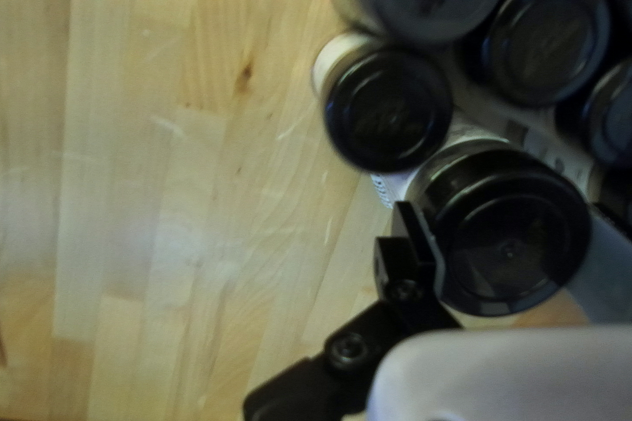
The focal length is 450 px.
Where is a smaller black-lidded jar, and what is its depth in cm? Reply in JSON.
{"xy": [531, 53], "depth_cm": 14.7}
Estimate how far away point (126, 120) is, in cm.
25.0
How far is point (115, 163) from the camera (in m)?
0.261
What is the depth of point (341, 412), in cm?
10.5
